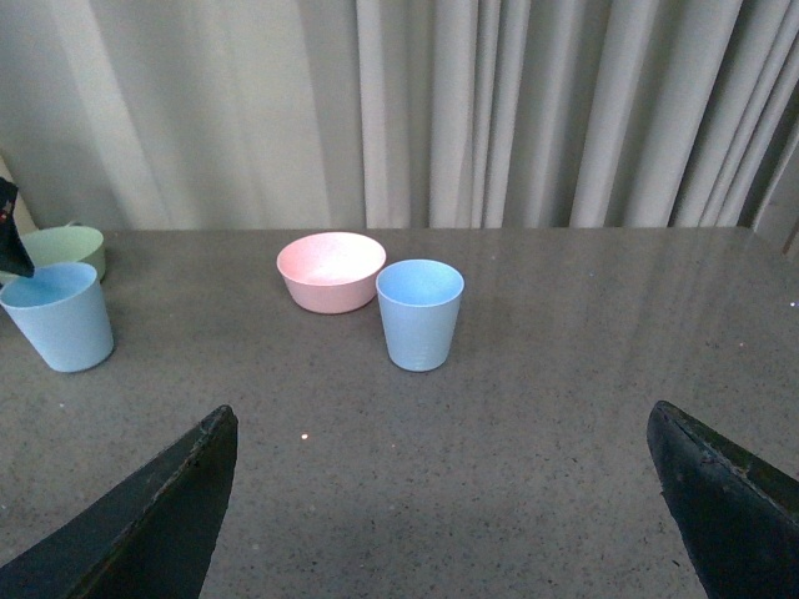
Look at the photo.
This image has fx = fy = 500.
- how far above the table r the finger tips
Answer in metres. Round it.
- 0.23 meters
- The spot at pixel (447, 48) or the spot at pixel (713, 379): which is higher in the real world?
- the spot at pixel (447, 48)
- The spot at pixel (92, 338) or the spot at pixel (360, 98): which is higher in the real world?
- the spot at pixel (360, 98)
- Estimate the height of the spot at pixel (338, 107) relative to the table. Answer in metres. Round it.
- 0.17 meters
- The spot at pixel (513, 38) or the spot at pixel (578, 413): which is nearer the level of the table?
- the spot at pixel (578, 413)
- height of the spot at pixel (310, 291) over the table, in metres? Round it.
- 0.03 meters
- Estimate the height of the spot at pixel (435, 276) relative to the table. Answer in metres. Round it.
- 0.07 meters
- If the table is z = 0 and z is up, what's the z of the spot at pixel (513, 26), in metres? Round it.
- 0.26 meters
